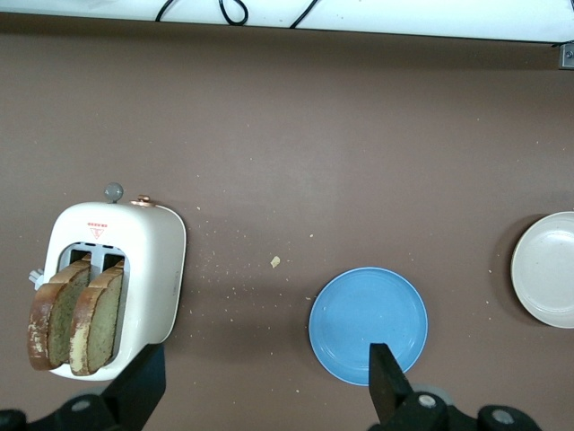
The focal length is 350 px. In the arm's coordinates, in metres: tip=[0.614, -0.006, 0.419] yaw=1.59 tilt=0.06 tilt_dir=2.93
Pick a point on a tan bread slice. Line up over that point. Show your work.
Tan bread slice: pixel (56, 296)
Going straight down, the gripper lands at: (281, 248)
Offset right in the picture: about -0.234 m
Offset up in the picture: about -0.021 m
Picture right, in the arm's axes = (cos(yaw), sin(yaw)) = (cos(1.59), sin(1.59)) = (-0.019, 1.000)
Picture up, in the arm's axes = (-sin(yaw), cos(yaw)) = (-1.000, -0.019)
Move = offset right * picture right + offset up * picture up = -0.234 * (-0.019, 1.000) + (-0.021) * (-1.000, -0.019) = (0.025, -0.234) m
Target = tip + move = (0.614, -0.006) + (0.025, -0.234) = (0.639, -0.240) m
Distance to move = sqrt(0.025^2 + (-0.234)^2) = 0.235 m
Already lined up (within 0.02 m)? 0.235 >= 0.02, so no
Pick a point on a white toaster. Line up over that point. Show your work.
White toaster: pixel (140, 233)
Going straight down, the gripper lands at: (281, 248)
Offset right in the picture: about -0.170 m
Offset up in the picture: about 0.041 m
Picture right, in the arm's axes = (cos(yaw), sin(yaw)) = (cos(1.59), sin(1.59)) = (-0.019, 1.000)
Picture up, in the arm's axes = (-sin(yaw), cos(yaw)) = (-1.000, -0.019)
Move = offset right * picture right + offset up * picture up = -0.170 * (-0.019, 1.000) + 0.041 * (-1.000, -0.019) = (-0.038, -0.171) m
Target = tip + move = (0.614, -0.006) + (-0.038, -0.171) = (0.576, -0.177) m
Distance to move = sqrt((-0.038)^2 + (-0.171)^2) = 0.175 m
Already lined up (within 0.02 m)? 0.175 >= 0.02, so no
